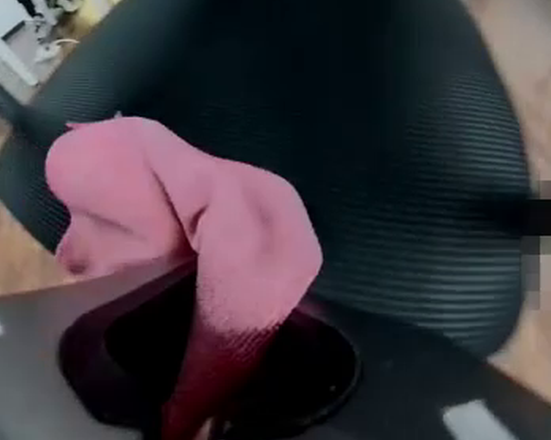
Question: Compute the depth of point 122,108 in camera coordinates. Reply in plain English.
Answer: Depth: 16.2 centimeters.

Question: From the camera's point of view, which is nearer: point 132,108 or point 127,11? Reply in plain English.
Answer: The nearer one is point 132,108.

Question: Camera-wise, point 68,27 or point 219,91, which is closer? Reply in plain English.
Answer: That would be point 219,91.

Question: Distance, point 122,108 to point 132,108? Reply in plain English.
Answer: The distance is about 1.1 centimeters.

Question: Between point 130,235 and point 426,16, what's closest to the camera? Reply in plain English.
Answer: Point 130,235.

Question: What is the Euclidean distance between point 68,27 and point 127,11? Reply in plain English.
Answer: I'd say 202.5 centimeters.

